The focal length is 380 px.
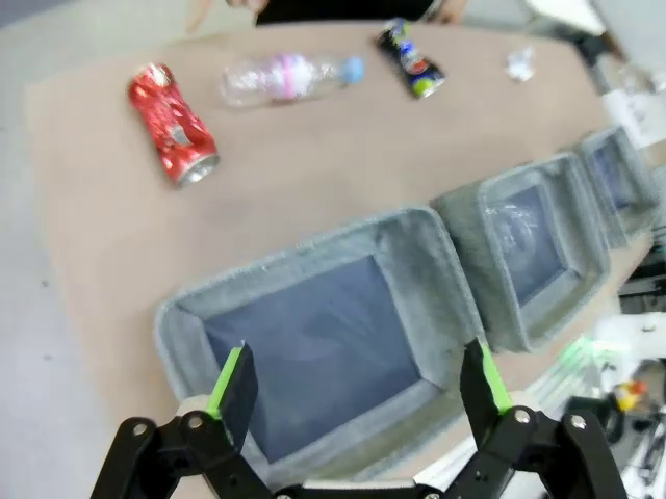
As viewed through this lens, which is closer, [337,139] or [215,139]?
[215,139]

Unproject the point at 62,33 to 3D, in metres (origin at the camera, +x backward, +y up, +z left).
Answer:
(-1.023, 0.885, 1.099)

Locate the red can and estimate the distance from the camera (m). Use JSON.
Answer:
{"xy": [172, 124], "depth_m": 0.327}

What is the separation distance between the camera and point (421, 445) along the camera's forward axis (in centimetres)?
32.7

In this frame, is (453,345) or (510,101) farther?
(510,101)

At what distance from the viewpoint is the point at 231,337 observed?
0.352 metres

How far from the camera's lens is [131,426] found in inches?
3.49

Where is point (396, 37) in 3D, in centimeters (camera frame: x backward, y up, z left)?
(-45.7, 29.9, -8.2)

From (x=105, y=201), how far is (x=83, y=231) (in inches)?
1.49

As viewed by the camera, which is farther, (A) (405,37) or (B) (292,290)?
(A) (405,37)

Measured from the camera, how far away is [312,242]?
30.9 centimetres

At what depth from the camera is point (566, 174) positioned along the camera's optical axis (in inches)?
21.23

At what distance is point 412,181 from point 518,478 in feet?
2.250

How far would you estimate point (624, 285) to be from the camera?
1.640 m

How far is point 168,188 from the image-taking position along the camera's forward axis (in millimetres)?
354

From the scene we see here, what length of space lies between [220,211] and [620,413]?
1086mm

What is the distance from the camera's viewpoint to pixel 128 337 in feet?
1.044

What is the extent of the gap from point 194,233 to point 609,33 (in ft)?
12.375
